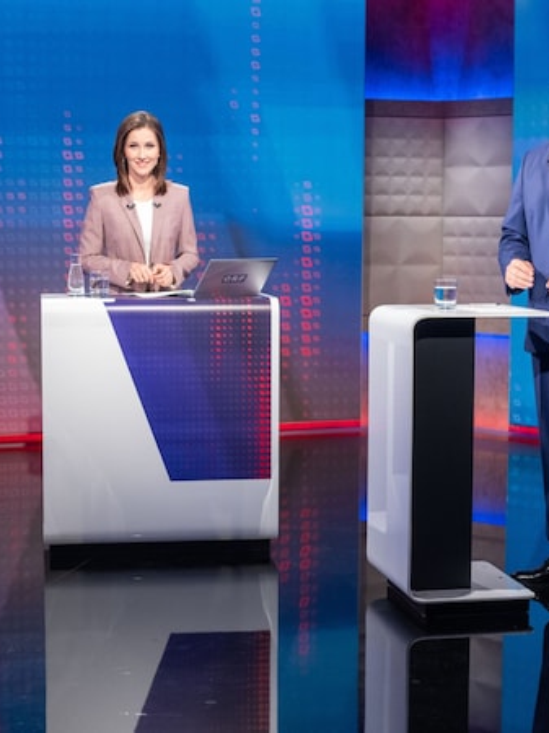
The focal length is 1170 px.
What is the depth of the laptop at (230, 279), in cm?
424.2
